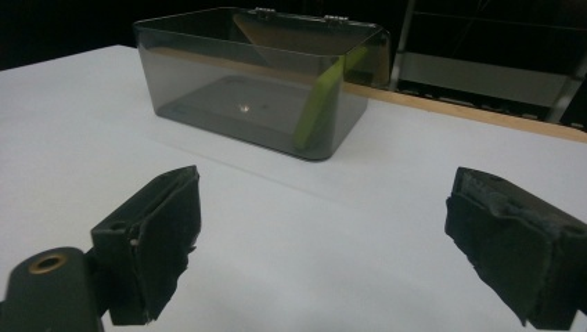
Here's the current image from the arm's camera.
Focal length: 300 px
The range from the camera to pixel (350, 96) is 294 millimeters.
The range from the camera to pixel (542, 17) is 1353 millimeters.
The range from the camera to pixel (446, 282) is 183 millimeters.
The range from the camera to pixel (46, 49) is 878 millimeters.
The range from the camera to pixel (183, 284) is 177 millimeters.
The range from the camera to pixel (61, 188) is 242 millimeters.
